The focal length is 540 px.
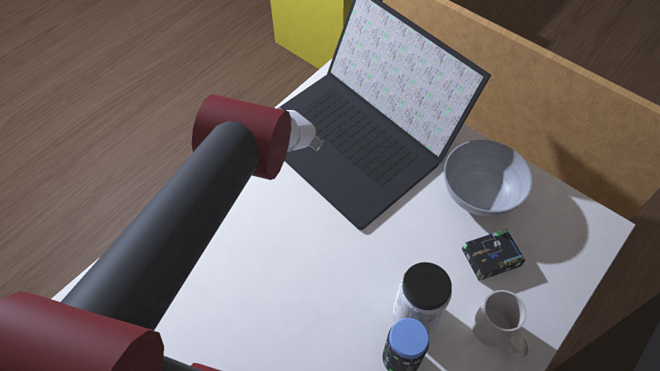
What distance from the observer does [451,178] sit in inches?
42.94

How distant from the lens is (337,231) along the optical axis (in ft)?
3.460

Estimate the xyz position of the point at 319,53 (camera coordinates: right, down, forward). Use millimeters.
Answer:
(-43, -560, 2298)

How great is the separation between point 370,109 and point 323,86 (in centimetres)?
12.4

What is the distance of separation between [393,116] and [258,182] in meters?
0.324

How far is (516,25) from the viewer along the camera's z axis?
99.59 inches

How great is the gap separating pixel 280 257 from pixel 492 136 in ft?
2.348

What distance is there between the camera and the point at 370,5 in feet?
3.699

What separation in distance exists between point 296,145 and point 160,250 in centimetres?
38.4

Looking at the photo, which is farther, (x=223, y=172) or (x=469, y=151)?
(x=469, y=151)

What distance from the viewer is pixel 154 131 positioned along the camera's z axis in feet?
7.235

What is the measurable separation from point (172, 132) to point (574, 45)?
5.948ft

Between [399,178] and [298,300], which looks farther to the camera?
[399,178]

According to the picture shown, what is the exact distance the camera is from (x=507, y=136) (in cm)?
139.5

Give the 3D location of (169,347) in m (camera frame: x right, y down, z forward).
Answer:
(-0.279, 0.281, 0.936)

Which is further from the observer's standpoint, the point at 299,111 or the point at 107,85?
the point at 107,85

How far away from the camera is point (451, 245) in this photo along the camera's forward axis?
1037 mm

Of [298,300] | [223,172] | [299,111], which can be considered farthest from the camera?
[299,111]

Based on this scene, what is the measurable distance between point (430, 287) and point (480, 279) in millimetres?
193

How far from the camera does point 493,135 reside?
1427 mm

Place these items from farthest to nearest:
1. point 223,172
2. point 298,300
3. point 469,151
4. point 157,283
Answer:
point 469,151 > point 298,300 > point 223,172 > point 157,283

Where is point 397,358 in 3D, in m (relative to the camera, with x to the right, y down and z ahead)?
(0.102, 0.264, 0.824)

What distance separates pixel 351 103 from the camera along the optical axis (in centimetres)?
121.3
